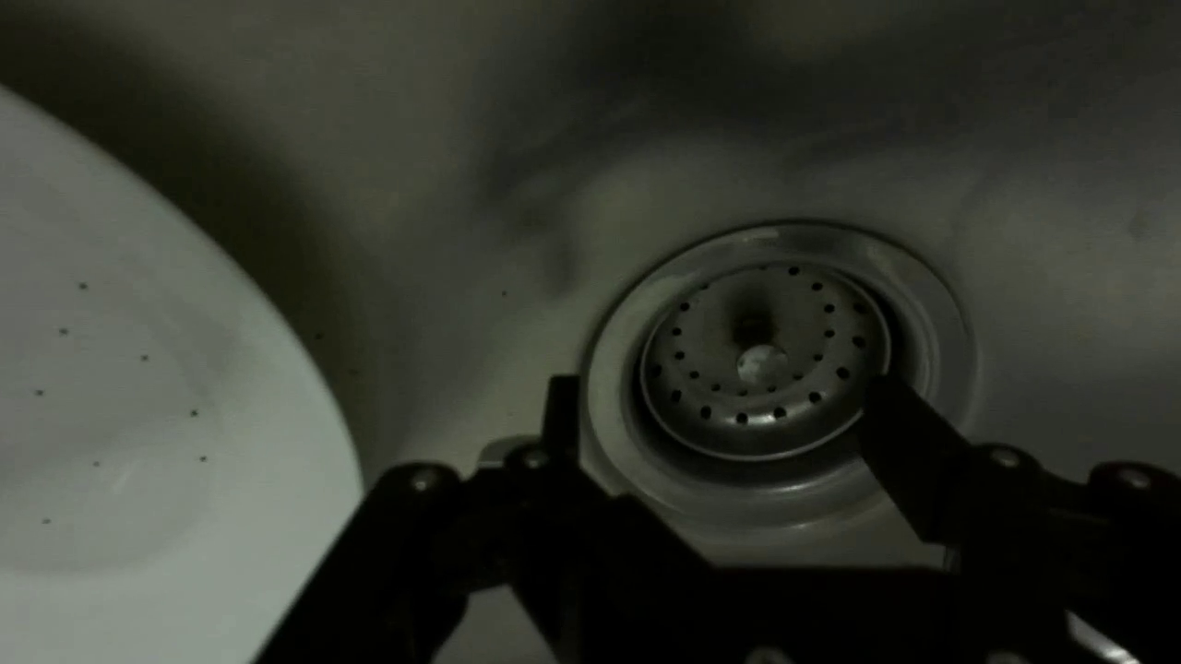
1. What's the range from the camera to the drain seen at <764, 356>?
About 20.5 centimetres.
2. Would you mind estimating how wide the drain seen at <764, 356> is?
About 7.4 centimetres.
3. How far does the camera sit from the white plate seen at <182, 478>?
About 20.3 centimetres.
